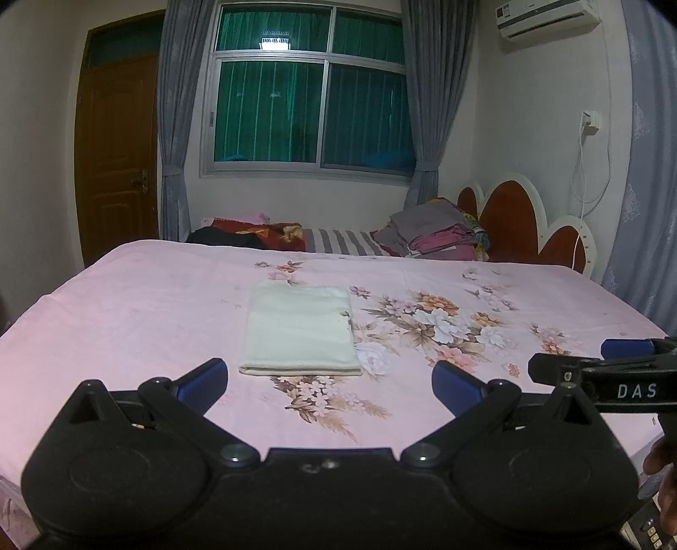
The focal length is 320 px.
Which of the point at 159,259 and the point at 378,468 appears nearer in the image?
the point at 378,468

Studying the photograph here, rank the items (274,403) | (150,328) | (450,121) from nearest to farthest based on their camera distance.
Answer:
1. (274,403)
2. (150,328)
3. (450,121)

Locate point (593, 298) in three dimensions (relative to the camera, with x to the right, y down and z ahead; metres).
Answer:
(0.925, 0.045, 0.826)

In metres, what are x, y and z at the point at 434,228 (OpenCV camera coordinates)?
(0.625, -0.351, 1.834)

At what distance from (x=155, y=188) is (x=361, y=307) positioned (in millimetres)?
2086

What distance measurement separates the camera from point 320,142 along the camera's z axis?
85.04 inches

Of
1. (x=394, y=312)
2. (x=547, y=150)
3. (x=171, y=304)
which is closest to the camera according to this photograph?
(x=171, y=304)

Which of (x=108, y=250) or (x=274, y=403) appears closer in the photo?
(x=274, y=403)

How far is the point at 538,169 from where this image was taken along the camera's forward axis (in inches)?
57.31

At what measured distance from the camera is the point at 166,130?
175.5 cm

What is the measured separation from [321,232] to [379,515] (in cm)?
222.4

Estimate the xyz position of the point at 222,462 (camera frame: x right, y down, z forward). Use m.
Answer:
(-0.023, 0.037, 0.055)

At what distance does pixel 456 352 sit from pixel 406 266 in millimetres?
436

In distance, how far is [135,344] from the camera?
1.393ft

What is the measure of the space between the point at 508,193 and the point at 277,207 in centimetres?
161.0

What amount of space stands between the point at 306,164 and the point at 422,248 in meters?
1.075

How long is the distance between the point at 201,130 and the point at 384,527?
2.459m

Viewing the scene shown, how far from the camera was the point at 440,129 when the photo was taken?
2072 mm

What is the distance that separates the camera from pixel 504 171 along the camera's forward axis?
5.868 feet

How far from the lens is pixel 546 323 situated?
660mm

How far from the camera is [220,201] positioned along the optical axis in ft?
7.123

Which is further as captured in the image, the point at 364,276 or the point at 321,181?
the point at 321,181

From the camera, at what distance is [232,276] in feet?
2.386
